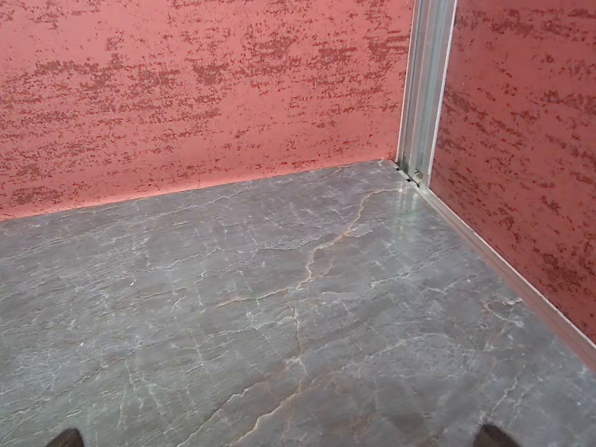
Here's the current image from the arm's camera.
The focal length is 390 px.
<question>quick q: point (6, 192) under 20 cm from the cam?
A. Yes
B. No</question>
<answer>B</answer>
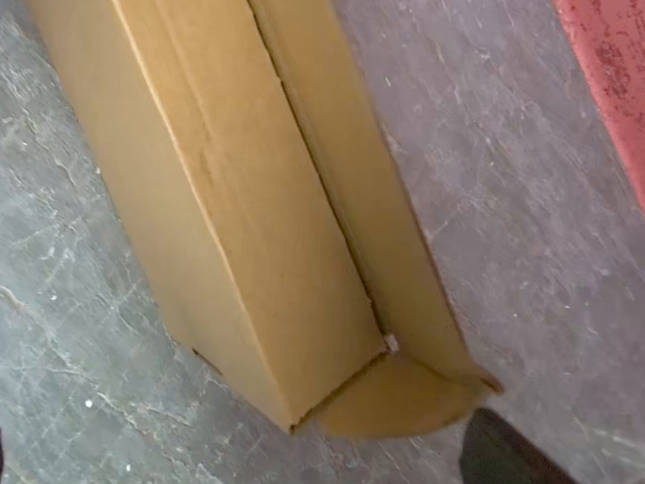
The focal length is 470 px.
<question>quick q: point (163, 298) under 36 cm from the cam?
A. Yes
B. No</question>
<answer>A</answer>
